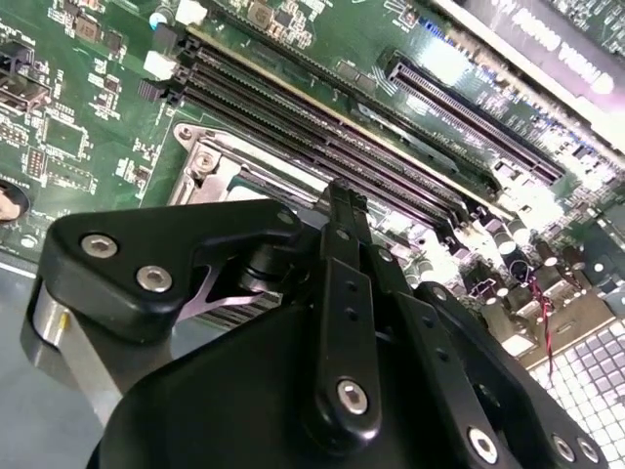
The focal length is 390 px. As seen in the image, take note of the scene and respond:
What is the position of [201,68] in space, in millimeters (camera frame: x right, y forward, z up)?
(-41, 143, 61)

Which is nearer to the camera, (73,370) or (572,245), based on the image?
(73,370)

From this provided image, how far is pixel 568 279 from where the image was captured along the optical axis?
19.7 cm

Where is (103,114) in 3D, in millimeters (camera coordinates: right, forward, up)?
(-87, 161, 49)

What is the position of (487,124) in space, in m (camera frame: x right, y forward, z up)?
(0.069, 0.150, 0.042)

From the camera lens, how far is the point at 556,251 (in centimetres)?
20.2

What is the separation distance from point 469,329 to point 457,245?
0.265 ft

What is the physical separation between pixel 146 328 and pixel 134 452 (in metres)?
0.03

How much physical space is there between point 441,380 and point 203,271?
2.31 inches

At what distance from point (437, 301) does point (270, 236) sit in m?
0.05

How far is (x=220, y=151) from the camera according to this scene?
0.541ft

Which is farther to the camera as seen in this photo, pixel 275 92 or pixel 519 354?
pixel 519 354

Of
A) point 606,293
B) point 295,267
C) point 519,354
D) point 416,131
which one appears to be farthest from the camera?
point 519,354

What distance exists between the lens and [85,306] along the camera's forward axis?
70 mm

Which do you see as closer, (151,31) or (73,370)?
(73,370)

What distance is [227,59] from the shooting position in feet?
0.46

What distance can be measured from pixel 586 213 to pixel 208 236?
18.7 cm

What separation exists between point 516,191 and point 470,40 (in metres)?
0.12

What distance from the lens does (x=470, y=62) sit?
0.14 meters

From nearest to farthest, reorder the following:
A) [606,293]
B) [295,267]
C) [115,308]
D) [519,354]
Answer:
1. [115,308]
2. [295,267]
3. [606,293]
4. [519,354]

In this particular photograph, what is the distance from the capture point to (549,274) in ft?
0.66

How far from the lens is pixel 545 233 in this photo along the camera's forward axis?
195mm

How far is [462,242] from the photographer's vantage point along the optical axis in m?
0.18
